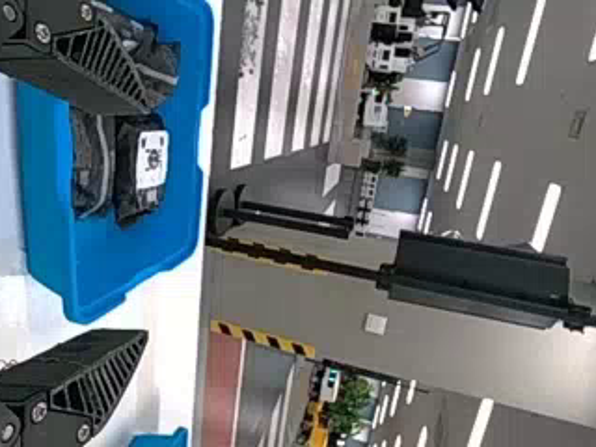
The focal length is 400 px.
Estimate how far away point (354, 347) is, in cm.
273.1
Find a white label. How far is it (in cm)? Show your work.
Pixel: (153, 140)
Endpoints: (150, 187), (153, 132)
Apparent size = sqrt((153 - 150)^2 + (187 - 132)^2) = 55 px
Actual size ≈ 6.6 cm
Distance = focal length * actual size / apparent size = 400 * 6.6 / 55 = 48.0 cm
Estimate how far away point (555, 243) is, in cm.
378.3
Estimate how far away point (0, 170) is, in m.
0.336
